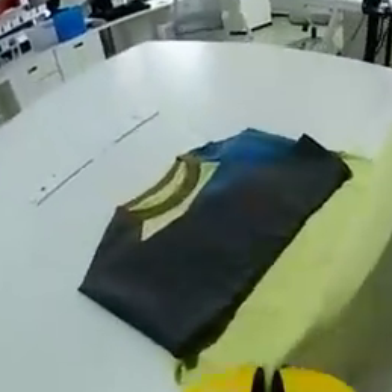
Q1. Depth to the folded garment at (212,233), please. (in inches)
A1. 13.4 inches.

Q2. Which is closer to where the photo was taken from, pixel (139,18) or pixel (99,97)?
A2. Pixel (99,97).

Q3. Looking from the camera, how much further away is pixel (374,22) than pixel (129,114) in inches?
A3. 5.7 inches.

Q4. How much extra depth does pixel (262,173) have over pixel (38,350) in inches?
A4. 4.3 inches.

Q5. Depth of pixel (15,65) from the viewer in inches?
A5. 86.2 inches.

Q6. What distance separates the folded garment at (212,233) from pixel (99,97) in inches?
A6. 24.0 inches.

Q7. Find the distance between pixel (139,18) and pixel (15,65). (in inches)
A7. 59.9 inches.

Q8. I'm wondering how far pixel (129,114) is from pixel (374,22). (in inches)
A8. 31.3 inches.

